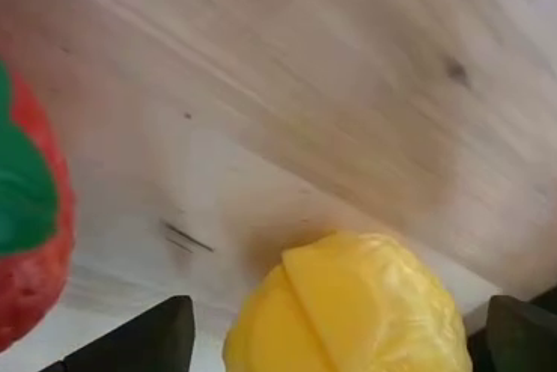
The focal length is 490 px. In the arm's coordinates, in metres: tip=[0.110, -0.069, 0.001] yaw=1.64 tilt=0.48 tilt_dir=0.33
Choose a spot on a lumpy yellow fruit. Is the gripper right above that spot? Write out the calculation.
Lumpy yellow fruit: at (348, 360)
Going straight down, the gripper lands at: (343, 267)
Error right in the picture ≈ -0.007 m
Error up in the picture ≈ 0.020 m (as if seen from straight overhead; perspective puts the point's pixel below the landing spot)
Picture right, in the arm's axes = (cos(yaw), sin(yaw)) = (cos(1.64), sin(1.64)) = (-0.069, 0.998)
Picture up, in the arm's axes = (-sin(yaw), cos(yaw)) = (-0.998, -0.069)
Move = error right × picture right + error up × picture up = -0.007 × (-0.069, 0.998) + 0.020 × (-0.998, -0.069) = (-0.019, -0.008) m
Goal = tip + move = (0.110, -0.069) + (-0.019, -0.008) = (0.091, -0.077) m
Length of the move = √((-0.019)² + (-0.008)²) = 0.021 m
Lined up (within 0.02 m)? 0.021 ≥ 0.02, so no
